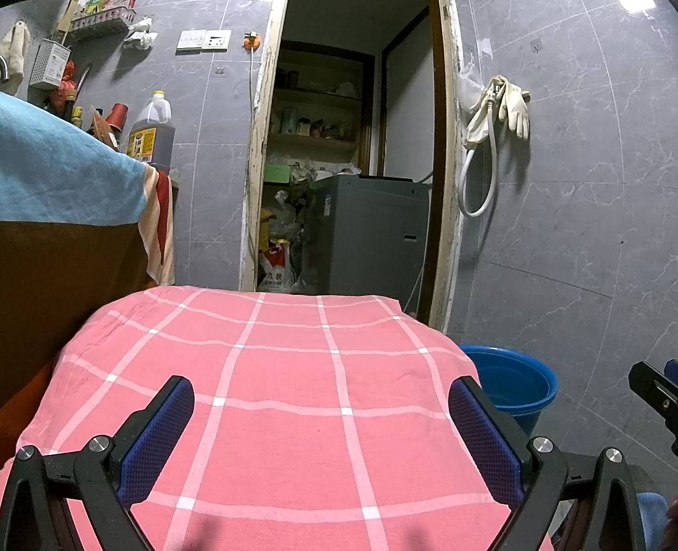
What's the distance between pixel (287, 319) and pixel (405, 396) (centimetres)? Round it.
24 centimetres
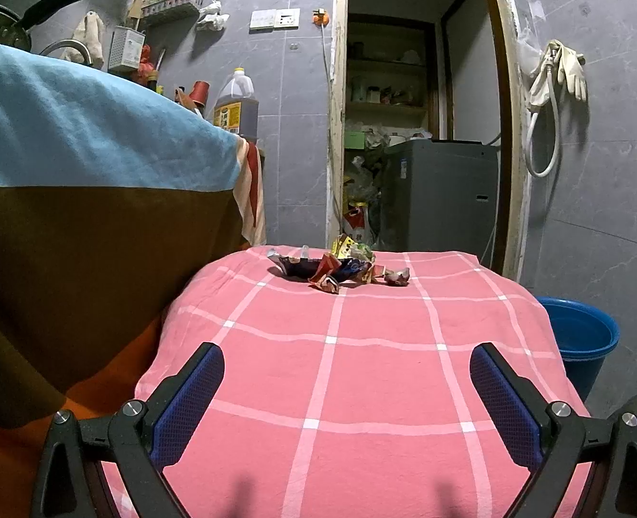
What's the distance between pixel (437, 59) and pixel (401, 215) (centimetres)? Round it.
149 centimetres
